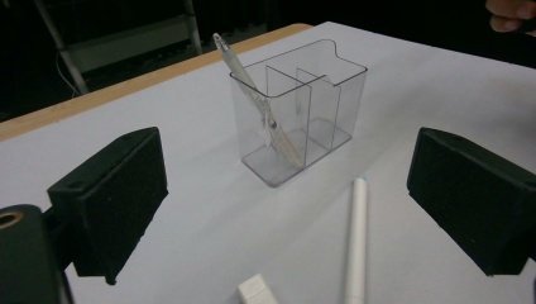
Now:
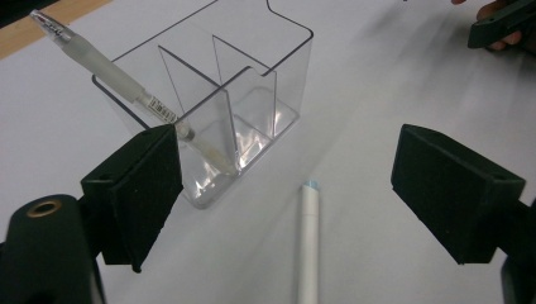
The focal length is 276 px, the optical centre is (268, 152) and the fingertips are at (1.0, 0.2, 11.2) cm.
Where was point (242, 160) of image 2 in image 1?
[306, 159]
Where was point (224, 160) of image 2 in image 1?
[295, 152]
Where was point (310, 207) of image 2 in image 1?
[361, 191]
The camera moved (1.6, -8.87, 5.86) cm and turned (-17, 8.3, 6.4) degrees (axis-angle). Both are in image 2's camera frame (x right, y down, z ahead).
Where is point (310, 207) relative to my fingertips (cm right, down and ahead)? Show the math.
In image 1: (361, 191)
Lens distortion: small
Corrected for the turn = (361, 191) rotated by (17, -8.3, -6.4) degrees = (318, 100)
Shift in y = 100 - 207 = -107 px
Pixels from centre = 100 - 152 = -52 px
Depth = (focal length * move down - pixels from centre * move ahead) / shift = (276 * (-8.87) - (-52) * 5.86) / (-107) = (-2448.12 - (-304.72)) / (-107) = -2143.4 / (-107) = 20.0 cm
Right of the camera = (x - centre x) * depth / focal length = (310 - 268) * 20.0 / 276 = 3.0 cm
Down from the camera = (y - centre y) * depth / focal length = (207 - 152) * 20.0 / 276 = 4.0 cm
Offset = (right, down, depth) - fingertips = (3.0, 4.0, 20.0) - (1.0, 0.2, 11.2) = (2.0, 3.8, 8.8) cm
Would closing now pinch that exact spot? no
